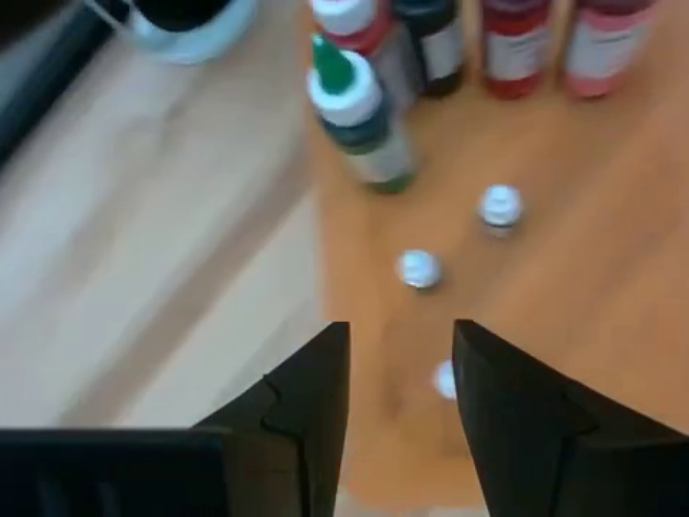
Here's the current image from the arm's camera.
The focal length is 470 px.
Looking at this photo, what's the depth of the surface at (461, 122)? 11.0in.
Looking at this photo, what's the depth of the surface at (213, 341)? 11.8in.
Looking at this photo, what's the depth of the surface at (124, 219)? 13.5in.
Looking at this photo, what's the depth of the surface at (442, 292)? 10.3in.
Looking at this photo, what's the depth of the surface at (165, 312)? 12.4in.
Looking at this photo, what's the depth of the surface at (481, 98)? 11.0in.
